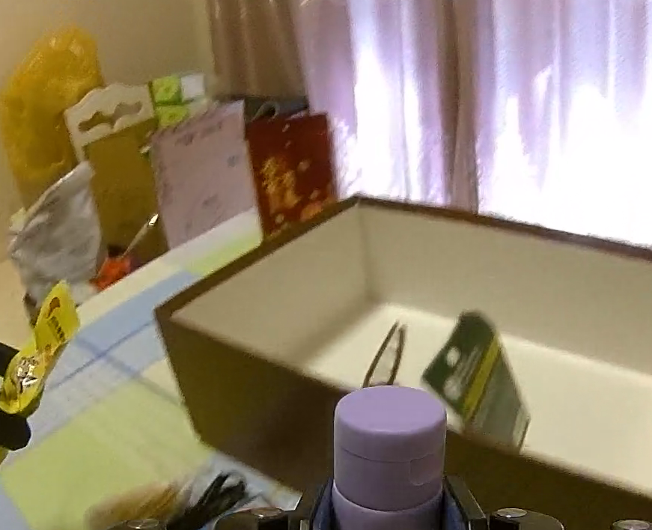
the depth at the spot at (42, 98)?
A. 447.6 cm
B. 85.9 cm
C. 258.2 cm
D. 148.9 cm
D
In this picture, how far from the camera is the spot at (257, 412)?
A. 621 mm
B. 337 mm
B
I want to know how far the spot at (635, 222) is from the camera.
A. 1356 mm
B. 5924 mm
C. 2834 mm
A
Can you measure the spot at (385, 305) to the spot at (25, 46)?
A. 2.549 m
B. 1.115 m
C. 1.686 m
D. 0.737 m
C
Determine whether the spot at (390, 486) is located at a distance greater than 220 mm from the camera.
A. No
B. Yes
A
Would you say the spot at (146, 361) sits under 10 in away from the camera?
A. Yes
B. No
B
